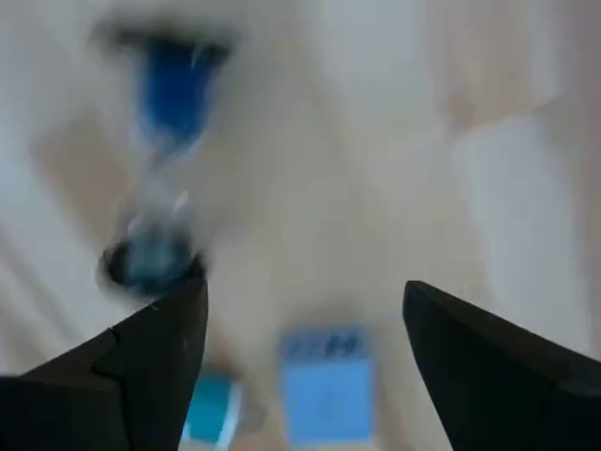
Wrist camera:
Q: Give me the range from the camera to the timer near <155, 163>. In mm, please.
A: approximately 177 mm
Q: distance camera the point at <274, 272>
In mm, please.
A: approximately 203 mm
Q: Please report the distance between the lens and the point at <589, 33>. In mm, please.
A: approximately 166 mm
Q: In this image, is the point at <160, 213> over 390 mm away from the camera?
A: no
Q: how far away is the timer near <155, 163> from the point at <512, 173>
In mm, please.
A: approximately 159 mm
